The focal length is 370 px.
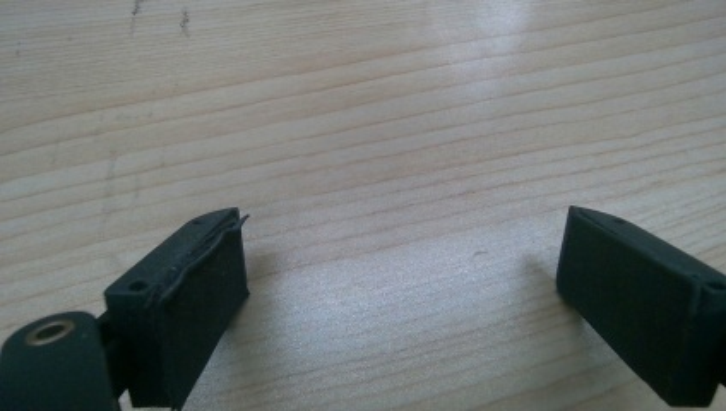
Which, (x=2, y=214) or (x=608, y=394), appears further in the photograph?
(x=2, y=214)

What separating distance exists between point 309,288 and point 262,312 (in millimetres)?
14

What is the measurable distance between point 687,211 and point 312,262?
0.11m

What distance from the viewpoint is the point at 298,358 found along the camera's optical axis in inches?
3.76

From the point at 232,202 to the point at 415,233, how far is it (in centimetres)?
5.7

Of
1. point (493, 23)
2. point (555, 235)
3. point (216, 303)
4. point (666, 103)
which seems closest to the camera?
point (216, 303)

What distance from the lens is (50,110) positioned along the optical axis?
0.437 feet

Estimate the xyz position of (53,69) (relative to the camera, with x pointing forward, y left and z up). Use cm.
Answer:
(14.2, 11.9, 5.3)

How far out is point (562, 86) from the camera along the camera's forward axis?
135mm

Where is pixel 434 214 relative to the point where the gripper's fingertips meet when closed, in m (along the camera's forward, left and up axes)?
(0.000, -0.012, 0.005)

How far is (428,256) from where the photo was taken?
4.23 inches

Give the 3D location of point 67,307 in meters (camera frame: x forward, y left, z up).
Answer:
(0.102, 0.082, -0.028)

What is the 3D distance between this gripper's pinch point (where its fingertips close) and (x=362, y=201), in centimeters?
1.3

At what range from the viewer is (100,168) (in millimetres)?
122

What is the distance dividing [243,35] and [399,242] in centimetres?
10.7

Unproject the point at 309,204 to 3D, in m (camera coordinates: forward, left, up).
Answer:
(0.115, 0.017, 0.000)

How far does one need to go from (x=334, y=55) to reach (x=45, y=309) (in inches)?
4.85

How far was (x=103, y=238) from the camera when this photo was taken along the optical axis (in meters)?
0.11

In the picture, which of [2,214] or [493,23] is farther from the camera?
[493,23]

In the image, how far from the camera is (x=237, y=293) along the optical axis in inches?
3.47

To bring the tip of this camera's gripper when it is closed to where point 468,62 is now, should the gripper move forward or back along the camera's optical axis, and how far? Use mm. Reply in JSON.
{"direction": "forward", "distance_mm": 28}

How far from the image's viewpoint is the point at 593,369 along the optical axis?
9.3 centimetres

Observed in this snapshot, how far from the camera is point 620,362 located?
94 mm

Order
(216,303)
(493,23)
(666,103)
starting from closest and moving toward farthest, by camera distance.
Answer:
(216,303)
(666,103)
(493,23)

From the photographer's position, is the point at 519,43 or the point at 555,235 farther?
the point at 519,43

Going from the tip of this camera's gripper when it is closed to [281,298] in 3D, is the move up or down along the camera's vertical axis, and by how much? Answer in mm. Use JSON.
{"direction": "down", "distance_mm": 18}

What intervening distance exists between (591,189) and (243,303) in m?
0.11
